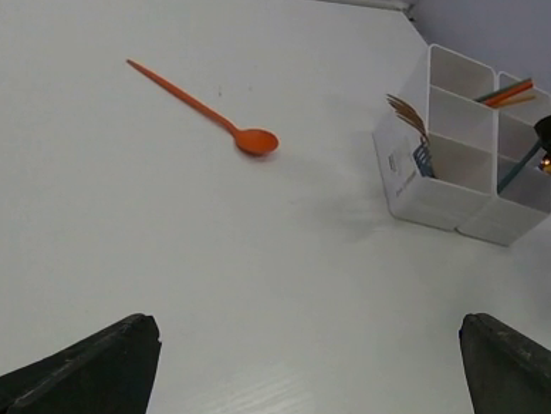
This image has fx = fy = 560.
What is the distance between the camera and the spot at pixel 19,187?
455 millimeters.

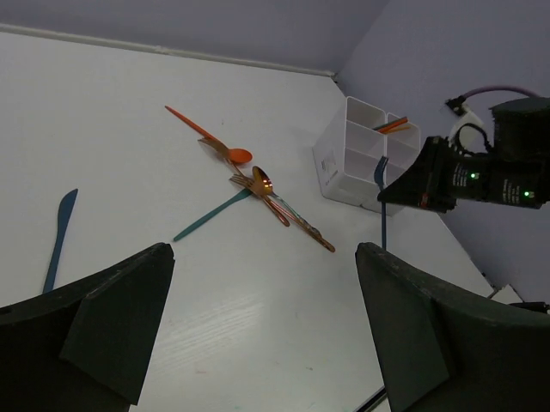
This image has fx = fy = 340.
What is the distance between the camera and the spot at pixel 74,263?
368 millimeters.

